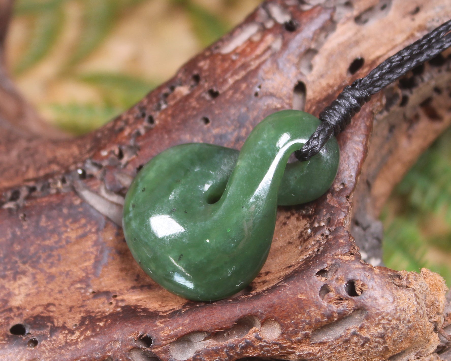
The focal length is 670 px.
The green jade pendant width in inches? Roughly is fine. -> approximately 1 inch
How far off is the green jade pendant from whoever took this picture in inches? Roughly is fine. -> approximately 4 inches
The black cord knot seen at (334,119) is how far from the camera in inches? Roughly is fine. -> approximately 4 inches
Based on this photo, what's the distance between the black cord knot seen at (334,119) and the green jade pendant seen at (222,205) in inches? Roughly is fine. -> approximately 1 inch
